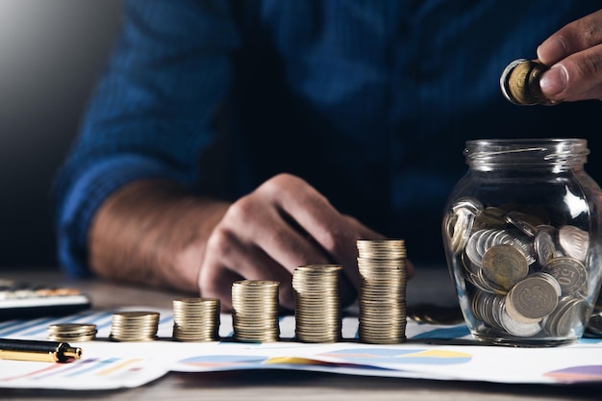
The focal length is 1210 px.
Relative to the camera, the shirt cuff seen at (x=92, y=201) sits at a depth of 101.1 centimeters.
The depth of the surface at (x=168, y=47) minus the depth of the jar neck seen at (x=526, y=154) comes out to 52.1 centimeters.
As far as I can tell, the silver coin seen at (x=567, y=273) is 57.2 centimeters from the camera.
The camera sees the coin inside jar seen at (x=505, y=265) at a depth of 56.9 centimeters.
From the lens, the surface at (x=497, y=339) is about 58.1 centimeters away.
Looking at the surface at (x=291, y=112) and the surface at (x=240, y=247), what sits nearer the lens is the surface at (x=240, y=247).
